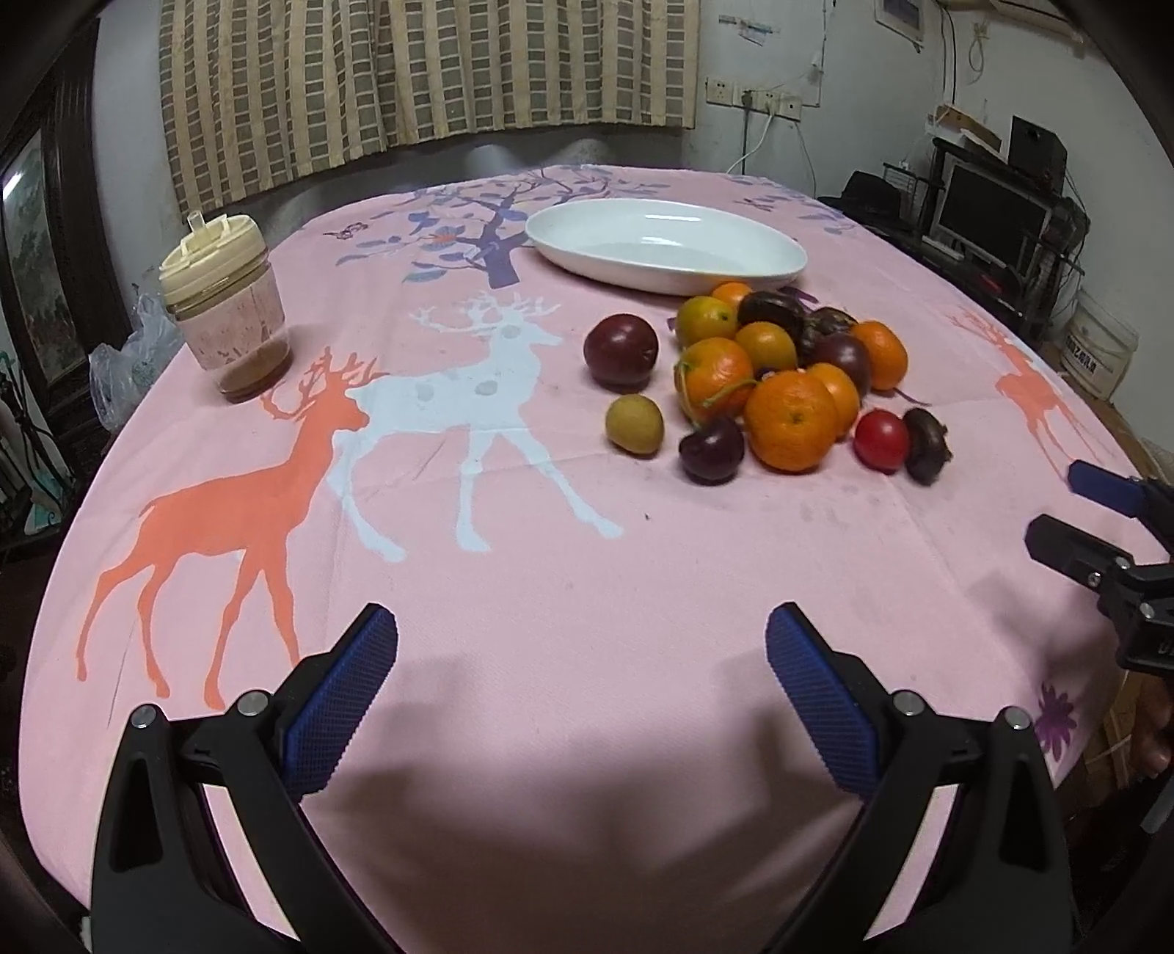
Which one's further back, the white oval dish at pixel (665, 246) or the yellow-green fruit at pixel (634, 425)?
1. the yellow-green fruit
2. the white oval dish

2.

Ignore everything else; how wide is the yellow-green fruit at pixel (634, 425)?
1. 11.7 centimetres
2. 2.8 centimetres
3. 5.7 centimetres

2.

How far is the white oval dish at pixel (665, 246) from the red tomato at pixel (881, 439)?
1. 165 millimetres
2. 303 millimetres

2.

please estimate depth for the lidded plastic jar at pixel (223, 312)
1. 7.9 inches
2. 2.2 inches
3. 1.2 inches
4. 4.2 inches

1.

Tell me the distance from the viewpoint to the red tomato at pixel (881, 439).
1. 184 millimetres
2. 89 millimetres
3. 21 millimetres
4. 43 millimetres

1.

